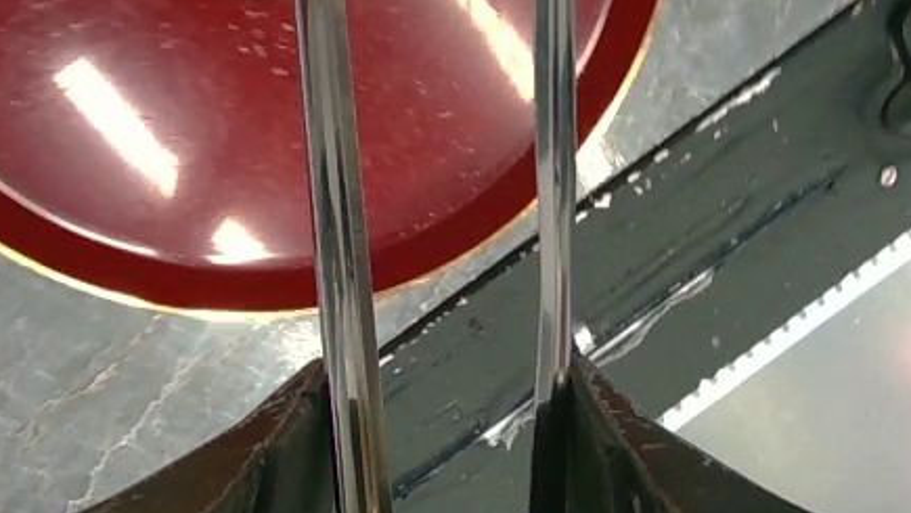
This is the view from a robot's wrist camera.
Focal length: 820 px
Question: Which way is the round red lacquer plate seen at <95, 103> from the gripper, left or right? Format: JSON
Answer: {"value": "left"}

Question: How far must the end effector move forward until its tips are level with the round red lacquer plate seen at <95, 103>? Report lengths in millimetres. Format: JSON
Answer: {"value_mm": 155}

